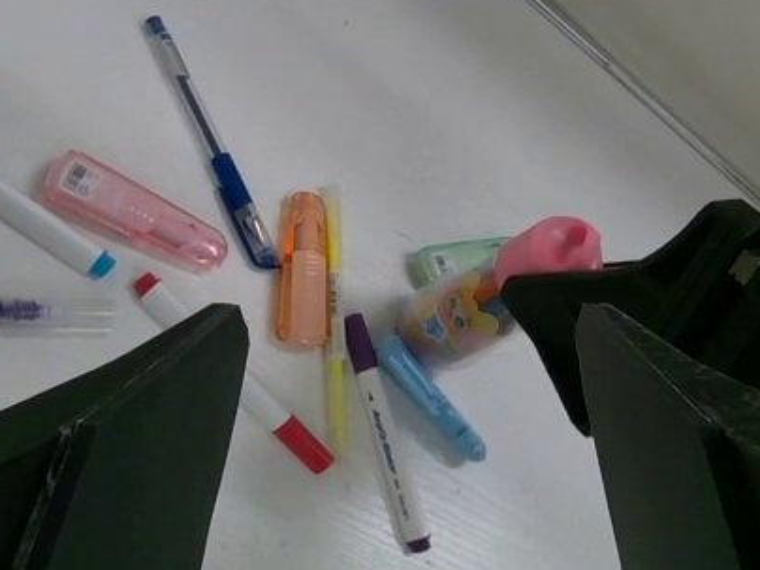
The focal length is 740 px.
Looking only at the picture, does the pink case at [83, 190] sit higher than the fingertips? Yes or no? yes
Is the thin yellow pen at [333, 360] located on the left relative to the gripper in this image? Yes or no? yes
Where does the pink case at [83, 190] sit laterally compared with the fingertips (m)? left: 0.149 m
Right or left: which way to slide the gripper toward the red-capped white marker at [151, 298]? left
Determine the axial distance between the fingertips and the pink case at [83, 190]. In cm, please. 13.7 cm
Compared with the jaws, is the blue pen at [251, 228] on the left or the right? left
